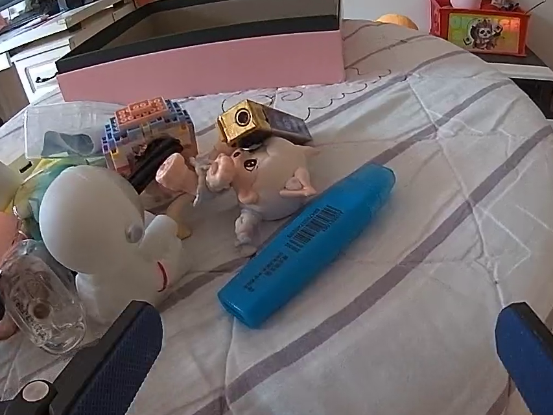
Question: What is the distance between the camera and the blue marker?
Answer: 16.4 cm.

Question: Give your best guess for how wide the blue marker is.
Answer: 2.6 cm.

